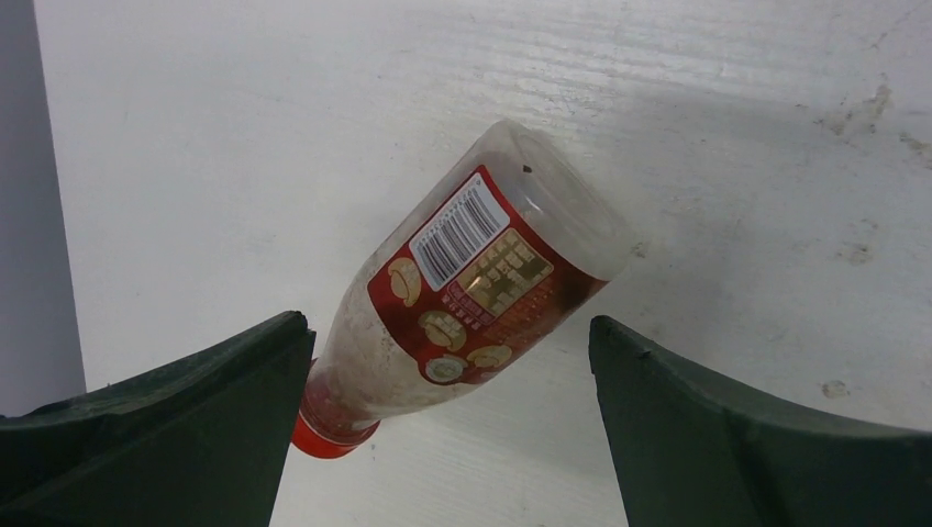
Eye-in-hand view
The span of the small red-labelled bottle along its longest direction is 6 in.
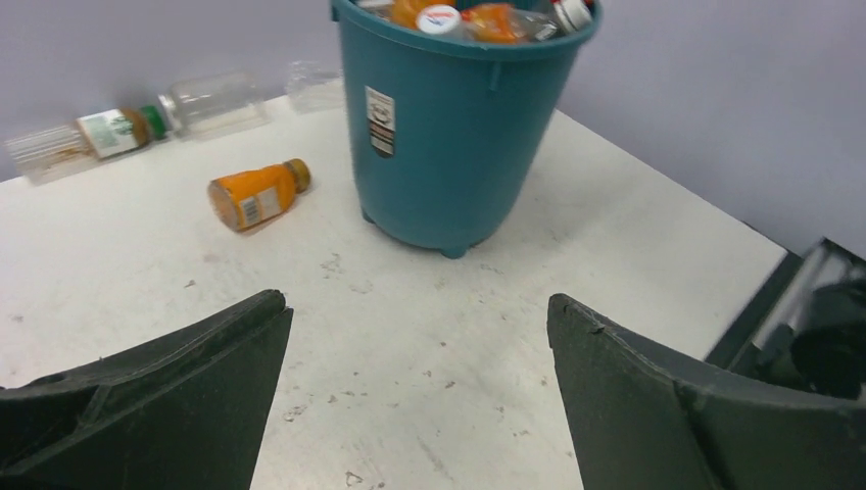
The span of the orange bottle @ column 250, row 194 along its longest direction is 5 in.
